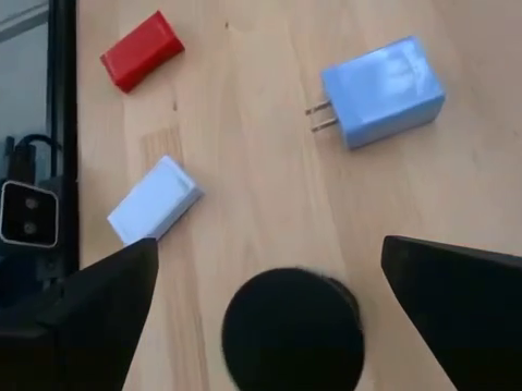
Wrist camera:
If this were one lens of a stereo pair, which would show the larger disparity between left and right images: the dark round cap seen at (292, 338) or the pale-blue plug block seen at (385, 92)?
The dark round cap.
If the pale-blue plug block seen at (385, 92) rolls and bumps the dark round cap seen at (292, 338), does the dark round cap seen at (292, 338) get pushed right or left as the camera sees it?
Left.
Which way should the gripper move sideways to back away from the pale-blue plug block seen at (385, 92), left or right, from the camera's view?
Left.
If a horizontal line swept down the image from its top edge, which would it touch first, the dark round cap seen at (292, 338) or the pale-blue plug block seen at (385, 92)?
The pale-blue plug block.
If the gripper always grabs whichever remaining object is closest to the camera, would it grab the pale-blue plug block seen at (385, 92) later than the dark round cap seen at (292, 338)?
Yes.
